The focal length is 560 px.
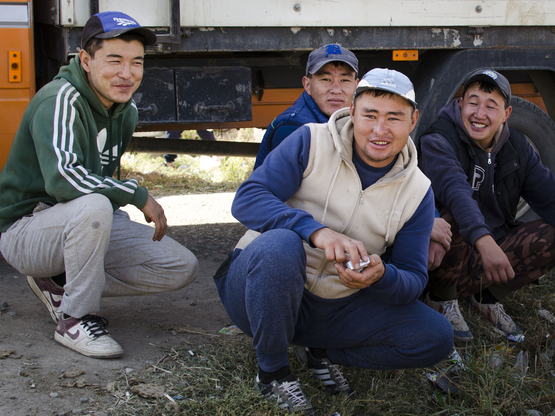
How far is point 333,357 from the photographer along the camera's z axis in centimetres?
225

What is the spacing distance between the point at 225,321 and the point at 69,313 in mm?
819

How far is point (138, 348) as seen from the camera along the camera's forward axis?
2.52 meters

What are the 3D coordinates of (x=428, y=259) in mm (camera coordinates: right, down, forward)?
(663, 227, 2478)

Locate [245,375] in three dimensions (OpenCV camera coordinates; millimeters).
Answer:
(-129, 682, 2291)

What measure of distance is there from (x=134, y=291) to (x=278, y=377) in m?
0.93

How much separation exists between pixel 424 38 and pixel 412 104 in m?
1.66

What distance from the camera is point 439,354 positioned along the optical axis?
2.08 metres

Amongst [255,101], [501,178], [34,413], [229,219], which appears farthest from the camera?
[229,219]

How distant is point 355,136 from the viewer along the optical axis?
2.12m

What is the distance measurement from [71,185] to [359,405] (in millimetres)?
1433

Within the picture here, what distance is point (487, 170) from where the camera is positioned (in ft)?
9.64

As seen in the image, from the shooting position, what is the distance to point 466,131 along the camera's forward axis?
116 inches

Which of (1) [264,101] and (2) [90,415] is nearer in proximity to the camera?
(2) [90,415]

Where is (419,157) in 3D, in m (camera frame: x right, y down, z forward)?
(0.79, -0.28, 3.14)

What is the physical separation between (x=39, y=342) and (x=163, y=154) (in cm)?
478

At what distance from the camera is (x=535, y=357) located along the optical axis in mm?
2370

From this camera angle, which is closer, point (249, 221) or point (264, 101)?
point (249, 221)

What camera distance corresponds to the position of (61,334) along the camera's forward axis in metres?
2.46

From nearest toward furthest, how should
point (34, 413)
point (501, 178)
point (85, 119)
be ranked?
point (34, 413) → point (85, 119) → point (501, 178)

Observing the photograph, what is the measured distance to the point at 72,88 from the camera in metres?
2.38

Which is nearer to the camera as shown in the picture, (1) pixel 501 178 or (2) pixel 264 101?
(1) pixel 501 178

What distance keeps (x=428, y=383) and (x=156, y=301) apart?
1536 millimetres
